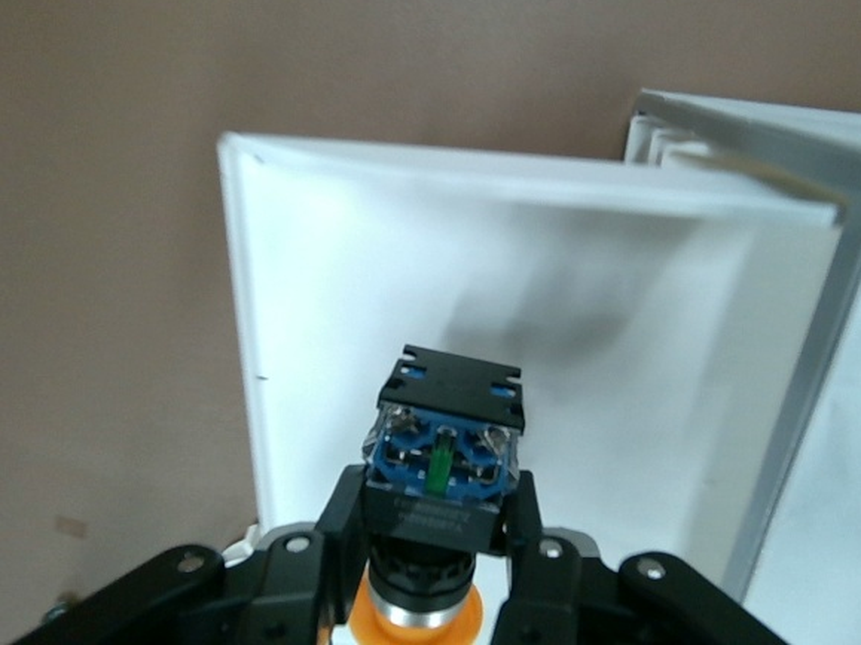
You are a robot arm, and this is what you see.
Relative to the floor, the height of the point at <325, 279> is 21 centimetres.
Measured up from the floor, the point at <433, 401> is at 28 centimetres.
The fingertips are 28 centimetres off the floor.
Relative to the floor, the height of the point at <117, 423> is 0 centimetres.
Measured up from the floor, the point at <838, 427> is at 28 centimetres.
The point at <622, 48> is 0 centimetres above the floor.
